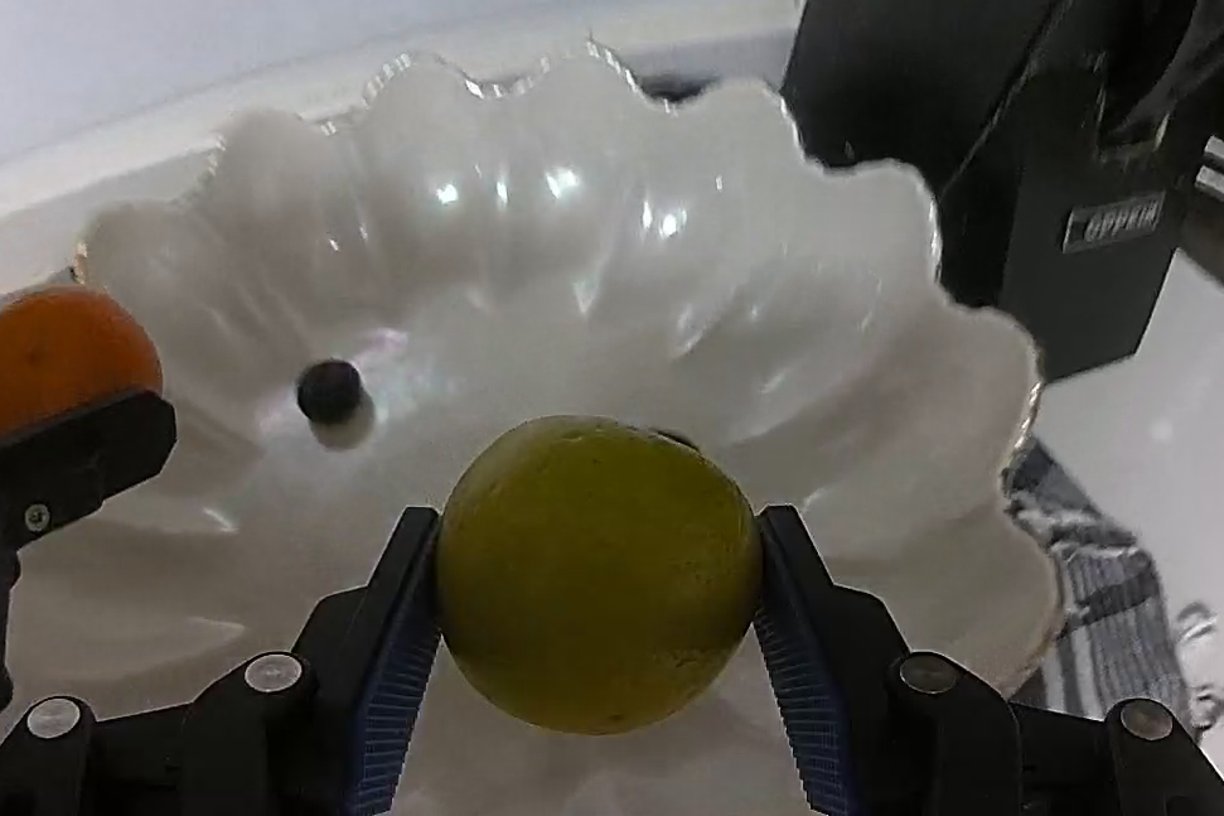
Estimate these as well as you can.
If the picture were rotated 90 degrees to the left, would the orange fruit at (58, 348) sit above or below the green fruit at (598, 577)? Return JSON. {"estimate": "below"}
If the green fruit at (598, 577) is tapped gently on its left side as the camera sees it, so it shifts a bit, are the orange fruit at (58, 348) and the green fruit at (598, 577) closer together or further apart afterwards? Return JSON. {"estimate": "further apart"}
